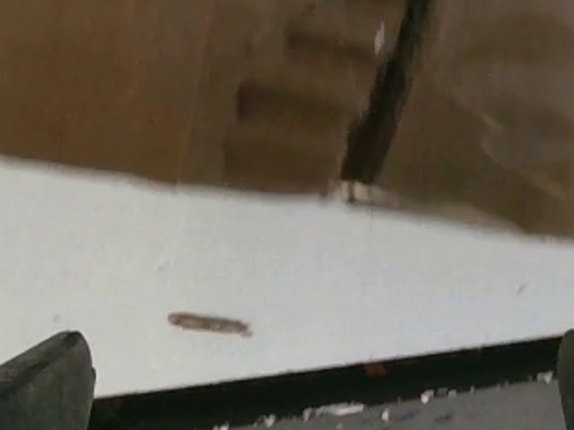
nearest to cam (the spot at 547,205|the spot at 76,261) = the spot at 76,261
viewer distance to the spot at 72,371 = 139 mm
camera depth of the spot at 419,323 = 285 mm
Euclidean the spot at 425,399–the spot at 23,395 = 215 mm
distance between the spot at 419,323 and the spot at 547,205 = 62 mm
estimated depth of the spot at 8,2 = 193 mm
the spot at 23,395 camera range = 117 mm
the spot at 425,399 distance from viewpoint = 305 mm
